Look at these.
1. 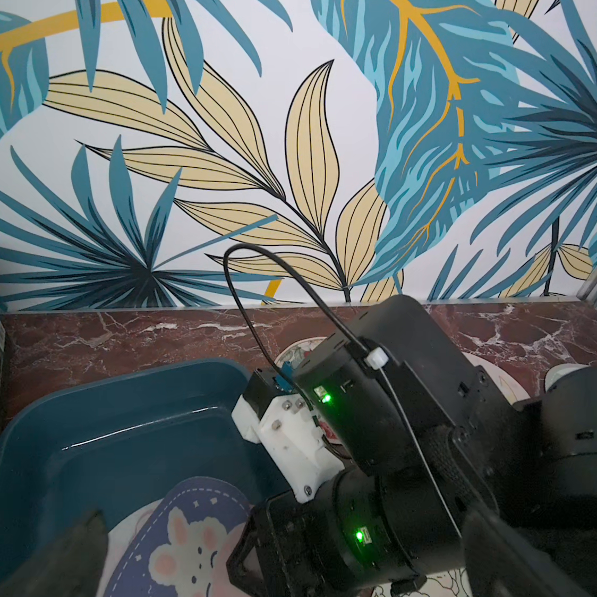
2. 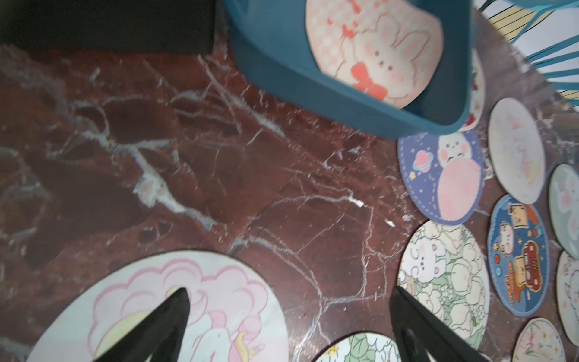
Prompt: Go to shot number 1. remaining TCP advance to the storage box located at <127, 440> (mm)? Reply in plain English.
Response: The forward offset of the storage box located at <127, 440> from the gripper's fingertips along the gripper's pointing direction is 247 millimetres.

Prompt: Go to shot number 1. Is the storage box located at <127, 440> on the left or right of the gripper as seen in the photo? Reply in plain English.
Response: For alignment with the storage box located at <127, 440>, the direction of travel is left.

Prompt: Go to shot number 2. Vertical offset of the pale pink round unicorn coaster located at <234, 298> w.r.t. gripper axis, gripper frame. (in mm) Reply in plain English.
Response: In the end effector frame, the vertical misalignment between the approach axis and the pale pink round unicorn coaster located at <234, 298> is 74 millimetres down.

